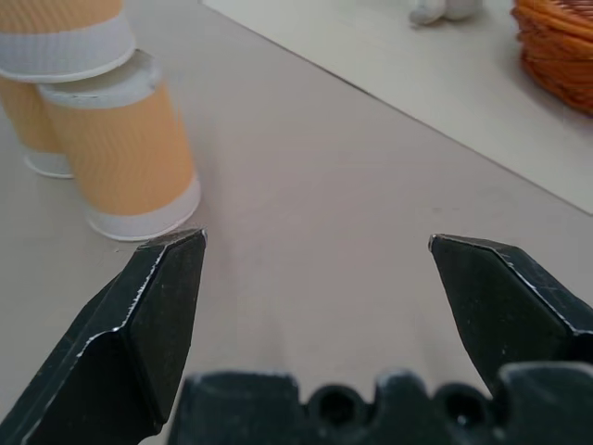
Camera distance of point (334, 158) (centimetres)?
~27.0 centimetres
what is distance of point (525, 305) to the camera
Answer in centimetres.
~6.7 centimetres
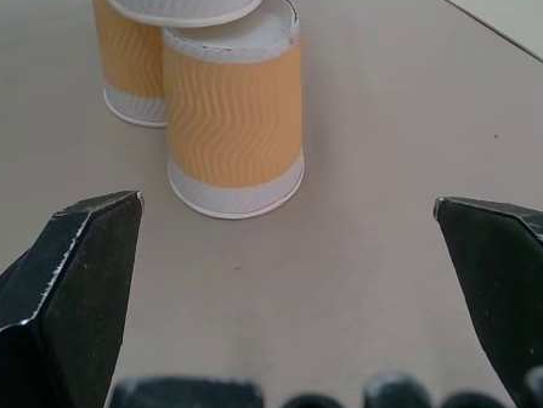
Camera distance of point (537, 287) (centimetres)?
~7.3 centimetres
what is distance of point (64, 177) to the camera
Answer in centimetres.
~23.1 centimetres
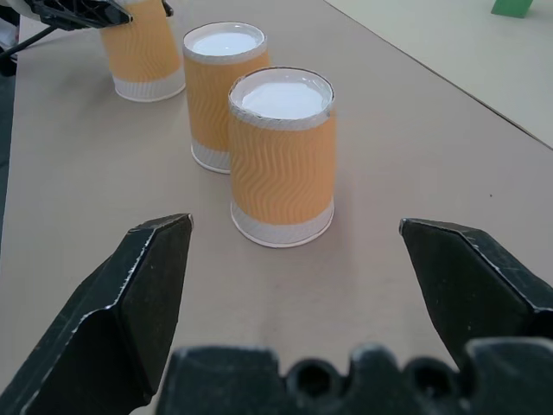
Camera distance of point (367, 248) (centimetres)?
~20.7 centimetres
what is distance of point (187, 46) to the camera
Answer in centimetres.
~20.9 centimetres
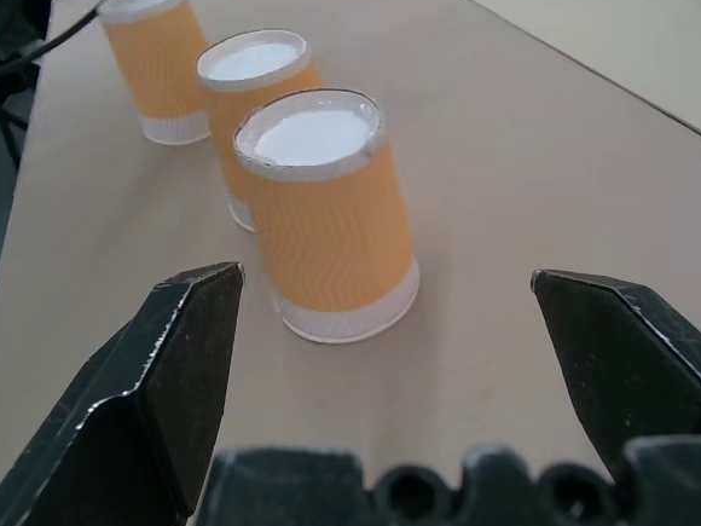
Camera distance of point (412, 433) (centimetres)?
~17.3 centimetres
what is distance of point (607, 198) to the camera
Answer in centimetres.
~23.6 centimetres
